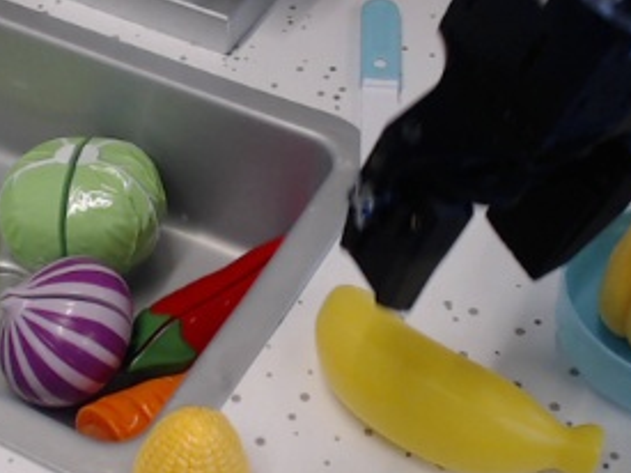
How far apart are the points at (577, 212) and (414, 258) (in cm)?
6.4
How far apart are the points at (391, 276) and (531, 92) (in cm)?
5.9
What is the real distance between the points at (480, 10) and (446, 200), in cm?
4.9
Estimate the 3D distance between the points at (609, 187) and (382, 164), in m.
0.07
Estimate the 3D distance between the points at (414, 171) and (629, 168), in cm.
7.0
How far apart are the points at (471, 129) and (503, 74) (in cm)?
1.8
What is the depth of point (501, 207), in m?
0.41
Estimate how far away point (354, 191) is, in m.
0.34
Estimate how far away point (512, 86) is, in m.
0.34
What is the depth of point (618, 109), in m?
0.34
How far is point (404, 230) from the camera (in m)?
0.35
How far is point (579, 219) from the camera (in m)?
0.39
